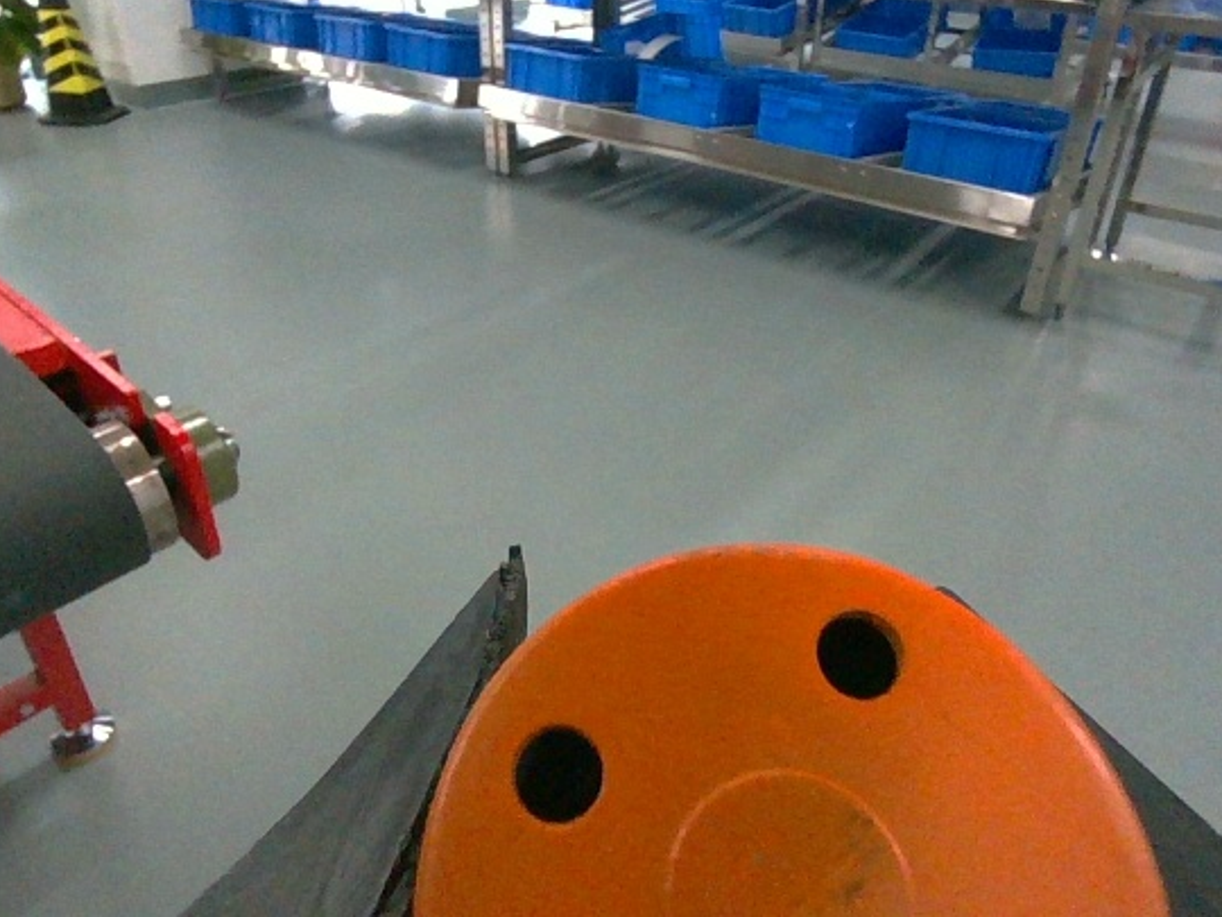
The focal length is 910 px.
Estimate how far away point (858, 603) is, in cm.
7.0
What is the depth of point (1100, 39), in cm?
210.0
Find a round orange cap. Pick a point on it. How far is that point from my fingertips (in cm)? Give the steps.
Where the fingertips would meet: pixel (687, 600), depth ≈ 10.1 cm
Round orange cap: pixel (795, 759), depth ≈ 6.8 cm
Ahead = object depth - fingertip depth = 6.8 - 10.1 = -3.3 cm
Right of the fingertips ≈ 0.5 cm
Down from the fingertips ≈ 0.5 cm
Straight-line distance = √(ahead² + right² + down²) = √((-3.3)² + 0.5² + 0.5²) = 3.4 cm
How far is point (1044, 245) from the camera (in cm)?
238.2
